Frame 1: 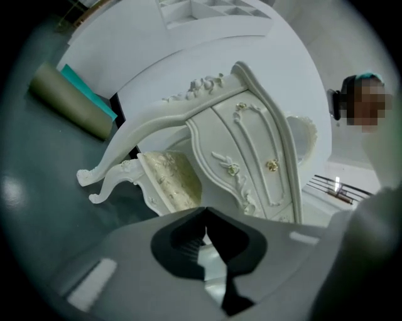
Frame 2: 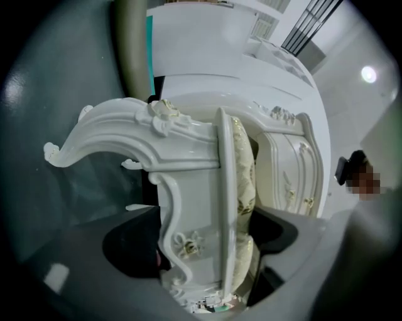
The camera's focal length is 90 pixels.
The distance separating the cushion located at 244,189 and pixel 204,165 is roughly 0.037 m.
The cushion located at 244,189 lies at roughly 0.071 m from the camera.
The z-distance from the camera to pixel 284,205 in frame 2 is 0.157 m.
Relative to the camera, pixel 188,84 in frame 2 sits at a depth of 0.628 m.
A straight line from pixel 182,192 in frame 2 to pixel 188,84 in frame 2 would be 0.840 m long.
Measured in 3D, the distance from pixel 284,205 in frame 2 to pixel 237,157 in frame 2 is 0.201 m.
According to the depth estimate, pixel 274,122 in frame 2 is 0.195 m from the camera.
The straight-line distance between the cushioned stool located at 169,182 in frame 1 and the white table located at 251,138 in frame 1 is 0.222 m.
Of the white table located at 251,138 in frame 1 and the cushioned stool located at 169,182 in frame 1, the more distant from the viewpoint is the cushioned stool.
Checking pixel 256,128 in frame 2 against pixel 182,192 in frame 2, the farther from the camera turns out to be pixel 256,128 in frame 2.
